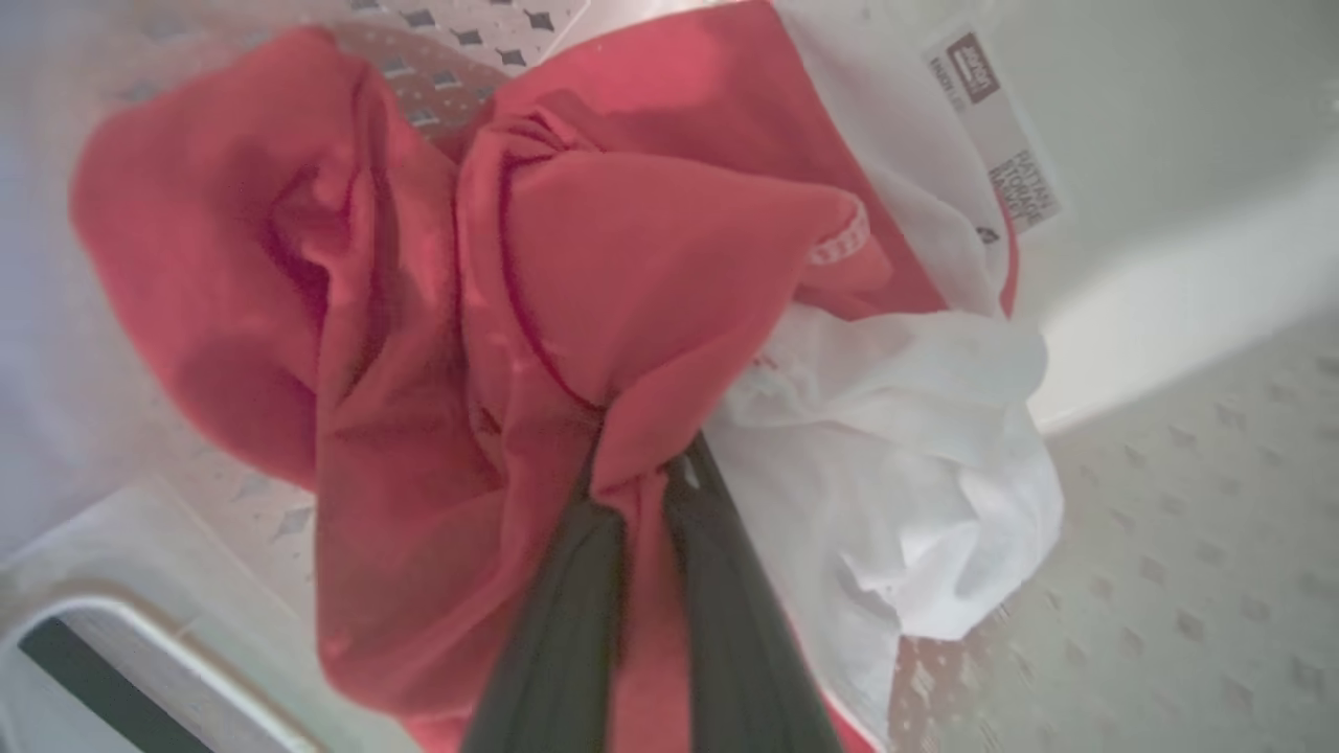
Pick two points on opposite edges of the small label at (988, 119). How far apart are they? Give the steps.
Physical size ≈ 6.2 cm
Opposite edges: (945, 36), (1042, 222)
Apparent size = √((1042 - 945)² + (222 - 36)²) = 210 px
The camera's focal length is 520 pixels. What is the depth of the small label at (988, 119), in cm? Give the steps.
Distance = focal length · physical size / apparent size = 520 · 6.2 / 210 = 15.4 cm
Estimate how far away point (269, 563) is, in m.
0.135
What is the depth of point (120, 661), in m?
0.108
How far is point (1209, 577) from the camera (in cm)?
13.1
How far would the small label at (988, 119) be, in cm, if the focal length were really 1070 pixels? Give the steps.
Distance = focal length · physical size / apparent size = 1070 · 6.2 / 210 = 31.6 cm
